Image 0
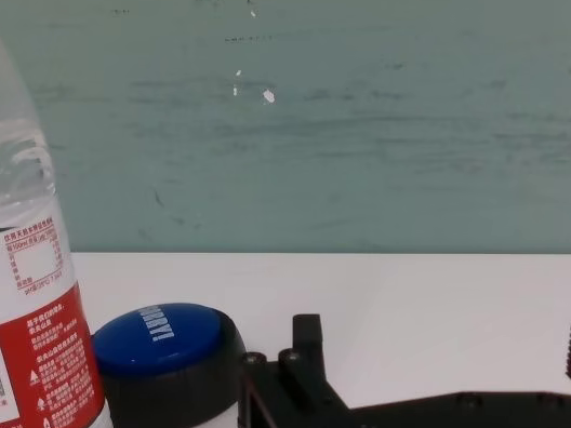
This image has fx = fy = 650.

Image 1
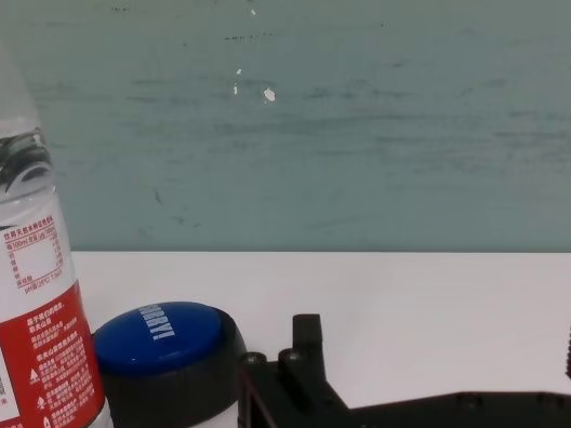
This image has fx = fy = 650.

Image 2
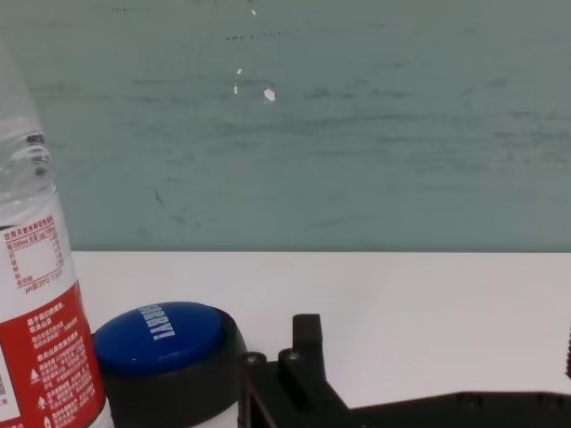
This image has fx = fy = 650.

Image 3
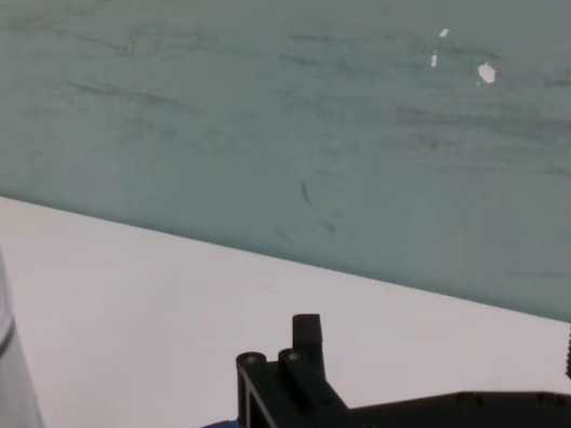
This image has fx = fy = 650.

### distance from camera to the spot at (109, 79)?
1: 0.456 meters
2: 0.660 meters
1: 0.456 meters

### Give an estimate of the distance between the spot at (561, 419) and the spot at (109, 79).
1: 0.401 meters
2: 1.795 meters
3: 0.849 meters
1: 0.401 meters

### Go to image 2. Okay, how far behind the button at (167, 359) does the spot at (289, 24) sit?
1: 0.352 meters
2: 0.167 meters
2: 0.167 meters

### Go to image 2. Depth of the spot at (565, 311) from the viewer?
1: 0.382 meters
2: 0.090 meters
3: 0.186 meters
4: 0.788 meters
1: 0.382 meters

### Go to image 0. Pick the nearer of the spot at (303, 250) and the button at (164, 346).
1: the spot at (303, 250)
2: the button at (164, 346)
2: the button at (164, 346)

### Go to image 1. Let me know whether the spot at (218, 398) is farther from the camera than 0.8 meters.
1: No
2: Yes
1: No

